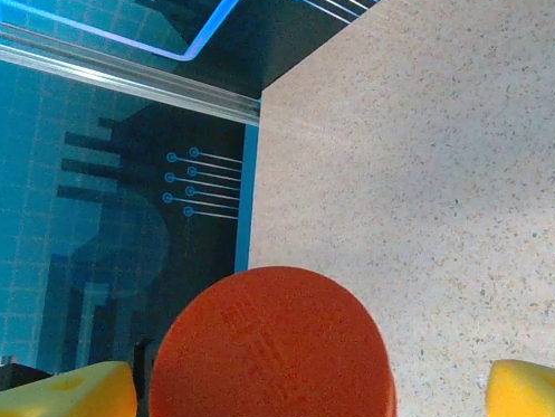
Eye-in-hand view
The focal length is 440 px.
[request] How far is the point at (311, 325) from where the picture was taken?
[reply] About 3.6 inches from the camera.
[request] How far from the camera would you say the point at (508, 253) is?
[reply] It's roughly 13.1 inches from the lens.
[request] ok so the point at (6, 88) and the point at (536, 170), which one is further away from the camera in this shot
[reply] It's the point at (6, 88).
[request] need distance the point at (439, 144) to the point at (536, 170)
[reply] My estimate is 4.1 inches.
[request] What depth does the camera see the point at (498, 122) at?
[reply] I'd say 14.2 inches.
[request] Let me know the depth of the point at (439, 144).
[reply] Close to 16.3 inches.
[request] distance camera the point at (257, 218)
[reply] Around 29.4 inches.
[request] How much is the distance from the point at (498, 122) to the point at (6, 88)?
[reply] Close to 27.2 inches.
